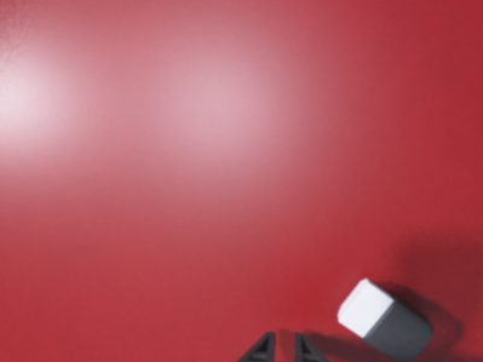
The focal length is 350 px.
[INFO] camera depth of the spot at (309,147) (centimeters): 15.7
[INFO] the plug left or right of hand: right
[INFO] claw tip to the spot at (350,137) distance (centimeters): 9.6
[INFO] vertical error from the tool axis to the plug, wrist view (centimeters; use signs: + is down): -1.1
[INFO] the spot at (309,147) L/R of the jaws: right
